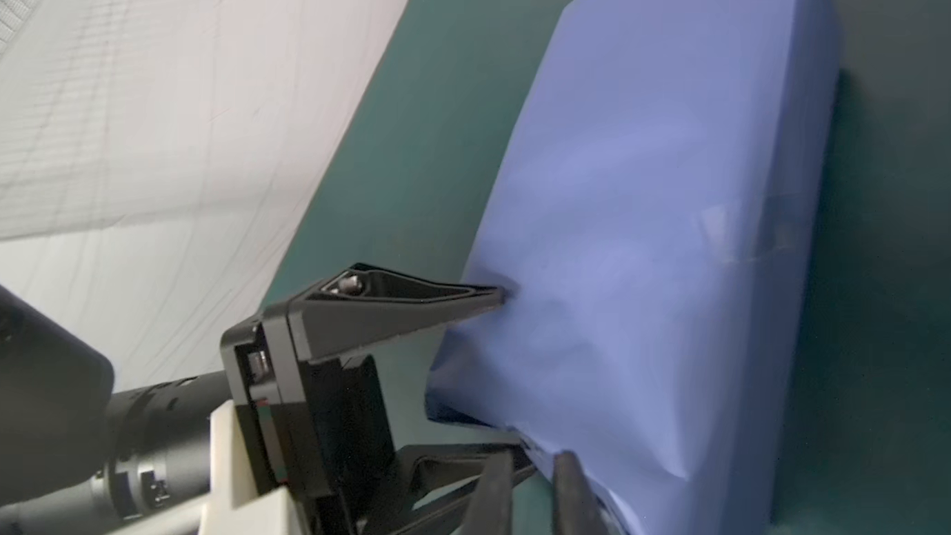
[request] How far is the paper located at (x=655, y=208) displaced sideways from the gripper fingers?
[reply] 0.049 m to the right
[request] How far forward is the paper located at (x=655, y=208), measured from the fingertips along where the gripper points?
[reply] 0.091 m
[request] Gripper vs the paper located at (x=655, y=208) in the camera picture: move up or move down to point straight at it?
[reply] Up
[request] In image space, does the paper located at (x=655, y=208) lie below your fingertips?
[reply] No
